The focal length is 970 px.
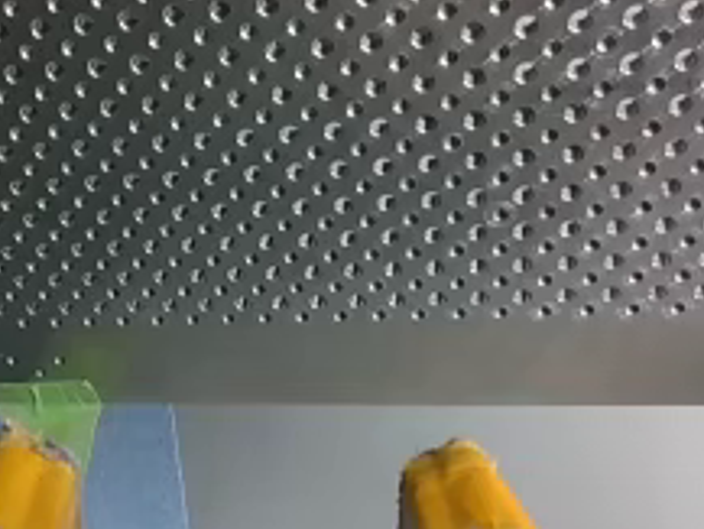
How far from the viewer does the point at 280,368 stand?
1.767ft

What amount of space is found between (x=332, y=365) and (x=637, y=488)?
0.501 m

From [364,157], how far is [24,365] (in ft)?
0.819

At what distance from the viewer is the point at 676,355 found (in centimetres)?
50.7

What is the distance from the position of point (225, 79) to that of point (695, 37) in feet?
0.612

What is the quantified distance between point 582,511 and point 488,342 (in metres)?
0.487

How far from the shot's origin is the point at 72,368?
1.819ft

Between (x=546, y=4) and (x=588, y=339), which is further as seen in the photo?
(x=588, y=339)

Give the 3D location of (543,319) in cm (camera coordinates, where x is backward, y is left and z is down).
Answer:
(-50.0, -9.4, 2.8)

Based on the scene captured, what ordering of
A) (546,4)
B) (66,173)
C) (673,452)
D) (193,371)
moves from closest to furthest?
(546,4)
(66,173)
(193,371)
(673,452)

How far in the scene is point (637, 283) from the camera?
480mm

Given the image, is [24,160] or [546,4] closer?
[546,4]

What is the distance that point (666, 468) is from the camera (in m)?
0.924

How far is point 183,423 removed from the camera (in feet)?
3.048

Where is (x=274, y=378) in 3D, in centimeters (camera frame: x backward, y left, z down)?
(-54.4, 4.3, 6.4)

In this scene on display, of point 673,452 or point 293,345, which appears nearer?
point 293,345

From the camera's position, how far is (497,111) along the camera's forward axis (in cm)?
42.7

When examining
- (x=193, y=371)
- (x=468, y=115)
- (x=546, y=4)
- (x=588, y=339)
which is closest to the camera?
(x=546, y=4)

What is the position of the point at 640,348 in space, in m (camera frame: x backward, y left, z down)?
(-0.507, -0.142, 0.043)

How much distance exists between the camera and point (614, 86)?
41.6 cm

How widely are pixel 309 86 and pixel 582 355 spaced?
0.661ft

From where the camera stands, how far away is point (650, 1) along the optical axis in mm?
394

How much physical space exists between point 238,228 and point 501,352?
15.1 cm
